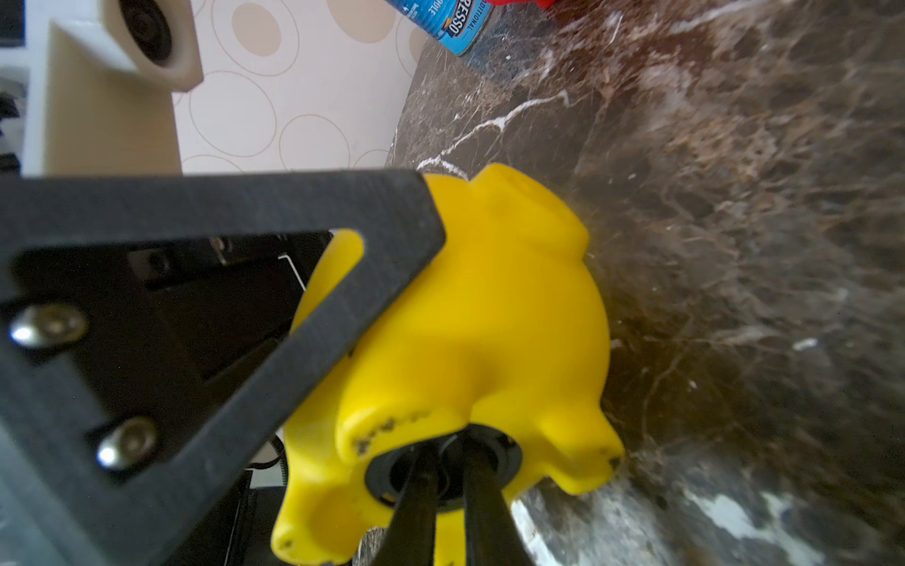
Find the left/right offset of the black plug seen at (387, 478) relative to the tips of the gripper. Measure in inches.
left 0.7 in
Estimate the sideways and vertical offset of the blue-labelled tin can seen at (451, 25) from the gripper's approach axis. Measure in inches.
left 0.1 in, up 6.1 in
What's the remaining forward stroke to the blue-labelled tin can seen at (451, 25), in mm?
around 299 mm
